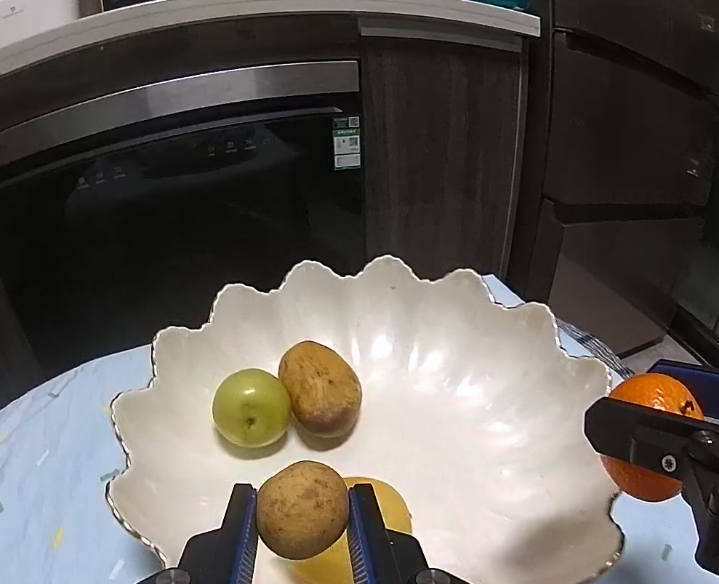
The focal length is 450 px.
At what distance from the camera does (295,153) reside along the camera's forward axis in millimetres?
652

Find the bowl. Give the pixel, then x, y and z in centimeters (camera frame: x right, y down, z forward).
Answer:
[561,356], at (13.5, 3.6, 27.4)

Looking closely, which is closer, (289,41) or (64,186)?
(64,186)

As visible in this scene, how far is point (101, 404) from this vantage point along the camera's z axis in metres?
0.300

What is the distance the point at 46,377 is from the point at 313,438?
2.039ft

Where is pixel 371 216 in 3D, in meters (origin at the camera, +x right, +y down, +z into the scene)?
(0.023, -0.130, 0.759)

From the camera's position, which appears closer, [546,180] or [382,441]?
[382,441]

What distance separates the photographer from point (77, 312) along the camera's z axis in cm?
60.8

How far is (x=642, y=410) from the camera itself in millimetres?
116

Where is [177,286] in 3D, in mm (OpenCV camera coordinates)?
(-287, -16, 668)

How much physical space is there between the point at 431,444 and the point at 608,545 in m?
0.140

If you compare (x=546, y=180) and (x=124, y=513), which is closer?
(x=124, y=513)

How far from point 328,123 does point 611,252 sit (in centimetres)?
64.9

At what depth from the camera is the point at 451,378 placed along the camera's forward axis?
32.0 centimetres

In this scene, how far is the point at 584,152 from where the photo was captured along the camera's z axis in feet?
2.467

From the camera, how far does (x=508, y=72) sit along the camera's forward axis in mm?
720

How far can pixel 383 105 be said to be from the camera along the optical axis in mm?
671

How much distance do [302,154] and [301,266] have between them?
0.374m
